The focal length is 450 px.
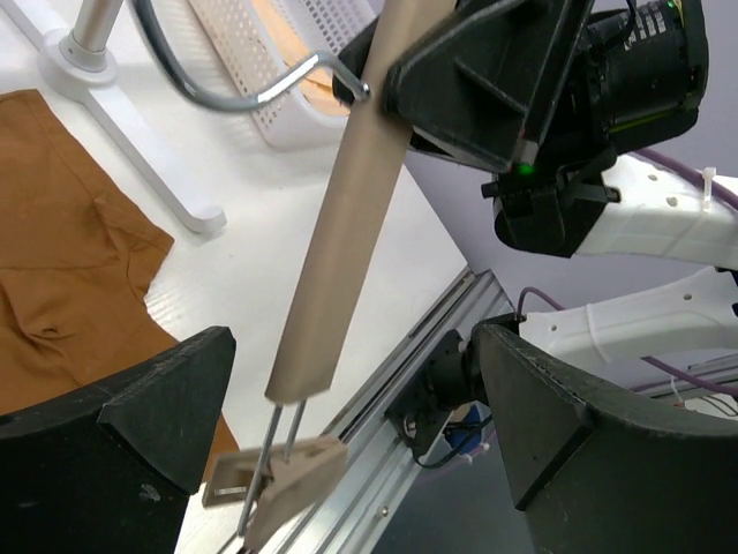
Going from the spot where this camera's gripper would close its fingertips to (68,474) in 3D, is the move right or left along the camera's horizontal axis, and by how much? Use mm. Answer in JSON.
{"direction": "left", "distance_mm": 41}

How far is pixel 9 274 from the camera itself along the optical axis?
315 mm

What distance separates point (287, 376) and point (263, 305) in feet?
1.088

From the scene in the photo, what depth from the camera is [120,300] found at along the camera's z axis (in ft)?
1.159

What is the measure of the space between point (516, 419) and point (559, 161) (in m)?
0.211

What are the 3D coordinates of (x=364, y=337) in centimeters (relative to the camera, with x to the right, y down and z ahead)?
(-0.9, 6.4, 53.9)

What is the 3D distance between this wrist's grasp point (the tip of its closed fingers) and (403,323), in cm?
45.3

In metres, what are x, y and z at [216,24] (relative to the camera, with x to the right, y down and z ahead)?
(-0.182, -0.302, 0.522)

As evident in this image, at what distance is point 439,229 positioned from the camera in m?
0.762

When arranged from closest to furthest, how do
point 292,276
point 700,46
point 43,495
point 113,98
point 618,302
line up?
point 43,495 < point 700,46 < point 113,98 < point 618,302 < point 292,276

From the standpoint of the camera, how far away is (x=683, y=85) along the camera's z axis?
227mm

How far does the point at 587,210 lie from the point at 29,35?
0.479 metres

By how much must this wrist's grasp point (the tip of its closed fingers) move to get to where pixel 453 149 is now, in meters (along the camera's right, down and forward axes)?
(0.036, -0.065, 0.015)

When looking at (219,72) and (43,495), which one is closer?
(43,495)

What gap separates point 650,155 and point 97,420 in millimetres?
373

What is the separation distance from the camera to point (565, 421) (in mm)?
83

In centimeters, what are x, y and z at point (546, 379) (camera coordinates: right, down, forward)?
(3.6, 2.0, 9.4)

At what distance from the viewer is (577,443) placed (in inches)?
3.10

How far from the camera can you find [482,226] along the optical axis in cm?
78.8

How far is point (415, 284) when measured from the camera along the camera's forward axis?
0.653 meters

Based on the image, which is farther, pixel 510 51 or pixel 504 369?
pixel 510 51

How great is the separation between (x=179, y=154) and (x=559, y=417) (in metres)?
0.464

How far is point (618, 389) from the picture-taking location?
3.52 inches

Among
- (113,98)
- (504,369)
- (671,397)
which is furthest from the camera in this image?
(671,397)

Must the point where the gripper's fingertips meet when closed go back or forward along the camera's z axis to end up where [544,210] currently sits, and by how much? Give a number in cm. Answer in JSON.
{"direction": "forward", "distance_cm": 13.3}

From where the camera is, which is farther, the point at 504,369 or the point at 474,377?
the point at 474,377
